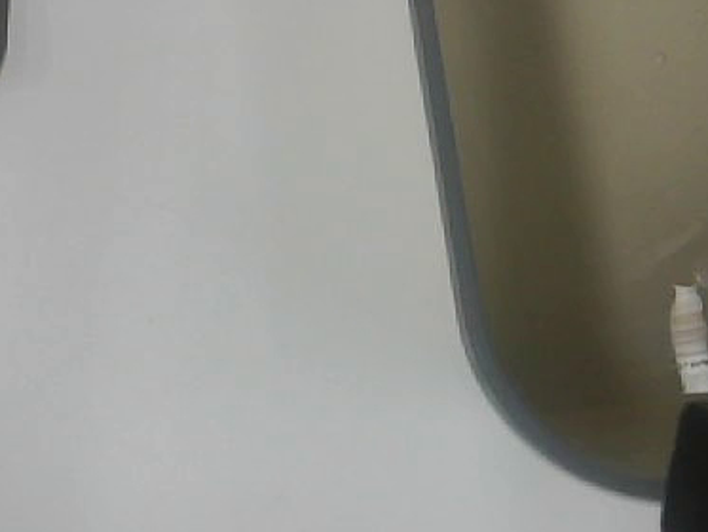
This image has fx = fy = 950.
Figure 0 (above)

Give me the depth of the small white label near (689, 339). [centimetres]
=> 44.1 centimeters
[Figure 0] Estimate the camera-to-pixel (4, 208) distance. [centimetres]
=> 45.6 centimeters
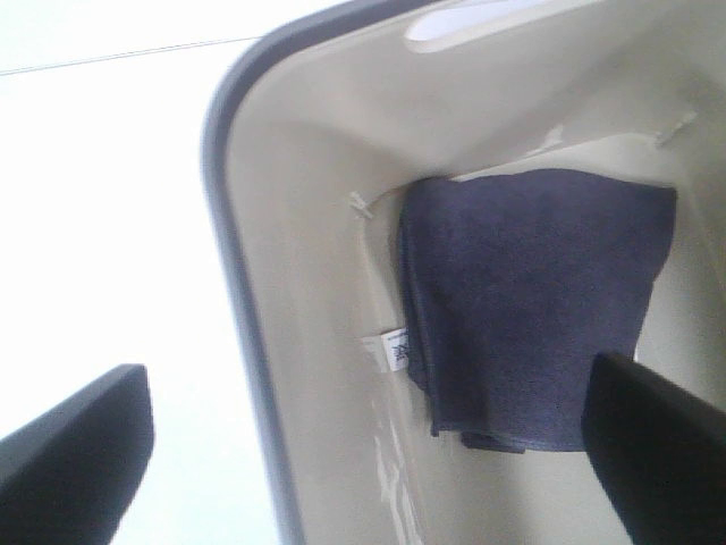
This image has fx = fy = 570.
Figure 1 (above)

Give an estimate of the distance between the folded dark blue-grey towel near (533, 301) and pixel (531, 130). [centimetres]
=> 9.9 centimeters
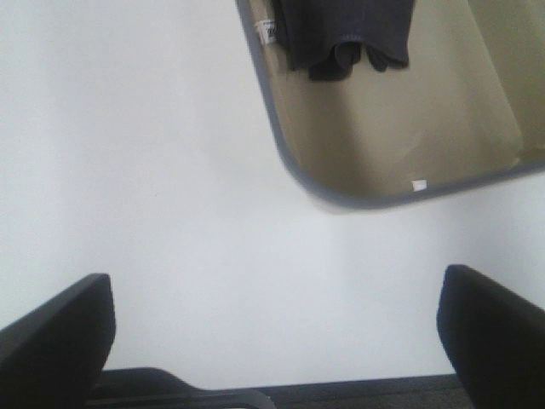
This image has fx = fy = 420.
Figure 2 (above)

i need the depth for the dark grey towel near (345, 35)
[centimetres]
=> 38.7 centimeters
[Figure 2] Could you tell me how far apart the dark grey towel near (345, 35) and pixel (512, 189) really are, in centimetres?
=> 21.9 centimeters
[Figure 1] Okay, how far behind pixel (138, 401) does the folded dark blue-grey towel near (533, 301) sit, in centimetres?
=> 22.0 centimeters
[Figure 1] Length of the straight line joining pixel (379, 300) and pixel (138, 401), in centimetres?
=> 26.0 centimeters
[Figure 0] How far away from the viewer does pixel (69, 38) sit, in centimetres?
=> 46.8 centimeters
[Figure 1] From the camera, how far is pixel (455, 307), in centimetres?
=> 34.4 centimeters
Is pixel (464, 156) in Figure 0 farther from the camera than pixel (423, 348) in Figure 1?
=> Yes
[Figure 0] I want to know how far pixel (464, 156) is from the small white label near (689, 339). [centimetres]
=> 13.0 centimeters
